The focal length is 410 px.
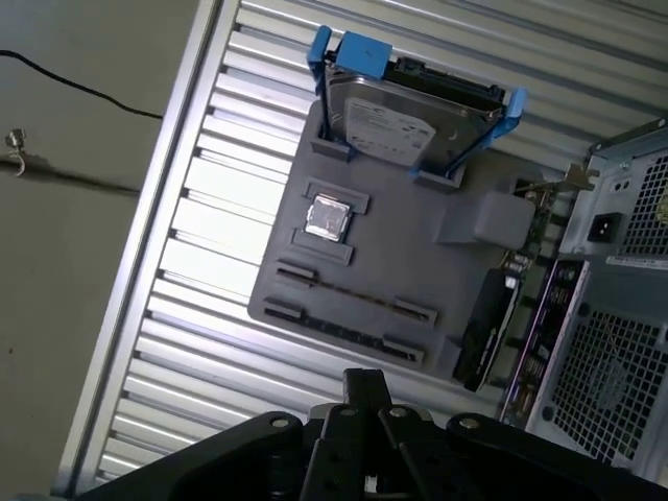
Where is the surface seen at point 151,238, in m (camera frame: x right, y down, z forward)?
(-0.170, -0.015, 0.383)

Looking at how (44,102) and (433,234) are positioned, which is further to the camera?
(44,102)

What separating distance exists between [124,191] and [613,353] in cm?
121.6

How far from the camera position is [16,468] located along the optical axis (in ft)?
3.616

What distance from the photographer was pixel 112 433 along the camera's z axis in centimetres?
39.0

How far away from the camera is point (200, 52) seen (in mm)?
376

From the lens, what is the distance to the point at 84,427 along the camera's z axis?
0.386 metres

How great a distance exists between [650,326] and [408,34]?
298 mm

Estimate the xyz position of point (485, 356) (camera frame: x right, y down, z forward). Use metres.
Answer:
(0.110, 0.074, 0.298)

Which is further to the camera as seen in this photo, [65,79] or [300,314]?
[65,79]

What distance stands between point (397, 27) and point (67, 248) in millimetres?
1153

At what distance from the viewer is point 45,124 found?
3.866ft

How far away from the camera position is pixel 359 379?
147 mm

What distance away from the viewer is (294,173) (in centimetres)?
36.8

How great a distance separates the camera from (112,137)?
116.8 centimetres

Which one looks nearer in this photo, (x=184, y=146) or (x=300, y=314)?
(x=300, y=314)

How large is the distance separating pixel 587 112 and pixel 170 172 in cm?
38.4

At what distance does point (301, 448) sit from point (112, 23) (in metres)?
1.412

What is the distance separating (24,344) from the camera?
1178 millimetres

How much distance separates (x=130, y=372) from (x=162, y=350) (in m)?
0.038

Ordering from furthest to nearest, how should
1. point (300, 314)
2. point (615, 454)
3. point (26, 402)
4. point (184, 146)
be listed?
point (26, 402) > point (184, 146) > point (300, 314) > point (615, 454)

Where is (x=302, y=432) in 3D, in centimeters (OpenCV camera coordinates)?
(-0.8, 4.5, 10.5)

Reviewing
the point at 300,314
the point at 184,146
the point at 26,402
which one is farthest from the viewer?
the point at 26,402
